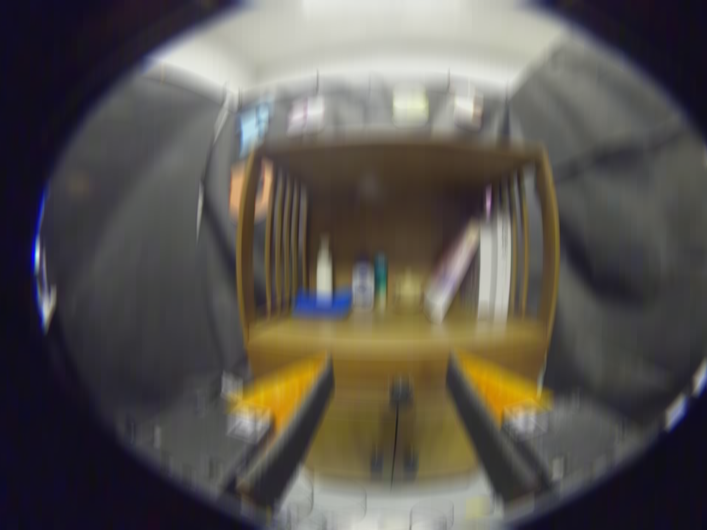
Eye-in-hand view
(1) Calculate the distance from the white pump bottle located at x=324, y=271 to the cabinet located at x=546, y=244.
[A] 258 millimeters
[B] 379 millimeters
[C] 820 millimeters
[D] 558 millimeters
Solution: D
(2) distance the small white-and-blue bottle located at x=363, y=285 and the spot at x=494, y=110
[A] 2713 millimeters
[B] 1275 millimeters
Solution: B
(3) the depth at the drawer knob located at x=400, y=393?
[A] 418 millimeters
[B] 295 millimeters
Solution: B
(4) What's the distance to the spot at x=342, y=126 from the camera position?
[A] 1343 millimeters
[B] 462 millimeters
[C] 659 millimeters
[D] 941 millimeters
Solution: D
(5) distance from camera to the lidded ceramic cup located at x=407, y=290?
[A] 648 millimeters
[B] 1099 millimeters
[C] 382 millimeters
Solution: A
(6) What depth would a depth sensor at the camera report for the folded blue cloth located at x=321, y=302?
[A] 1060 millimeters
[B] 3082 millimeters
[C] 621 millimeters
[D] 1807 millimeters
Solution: C
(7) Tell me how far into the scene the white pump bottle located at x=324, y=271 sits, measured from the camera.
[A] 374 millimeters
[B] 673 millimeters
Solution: B
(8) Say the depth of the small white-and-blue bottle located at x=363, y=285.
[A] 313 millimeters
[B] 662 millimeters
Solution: B
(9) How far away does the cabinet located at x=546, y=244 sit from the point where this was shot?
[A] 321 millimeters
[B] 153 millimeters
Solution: A
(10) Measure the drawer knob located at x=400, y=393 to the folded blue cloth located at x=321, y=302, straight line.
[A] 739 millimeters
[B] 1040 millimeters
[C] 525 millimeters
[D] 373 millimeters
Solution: D
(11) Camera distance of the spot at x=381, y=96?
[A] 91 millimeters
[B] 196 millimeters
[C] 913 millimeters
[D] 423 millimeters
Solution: C
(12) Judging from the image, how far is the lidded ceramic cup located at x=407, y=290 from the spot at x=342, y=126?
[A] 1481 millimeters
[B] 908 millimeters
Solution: B
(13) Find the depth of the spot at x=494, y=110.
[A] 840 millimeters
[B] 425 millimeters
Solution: A
